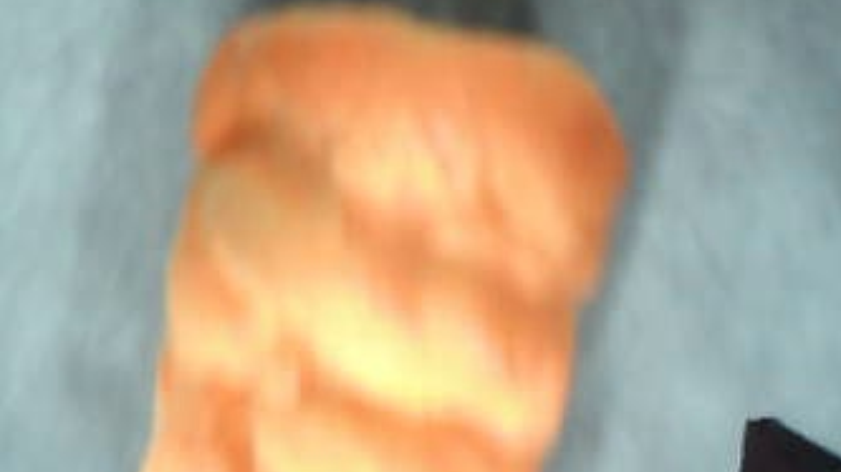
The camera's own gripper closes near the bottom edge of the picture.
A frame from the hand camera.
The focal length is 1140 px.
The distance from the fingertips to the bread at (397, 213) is 0.031 metres.
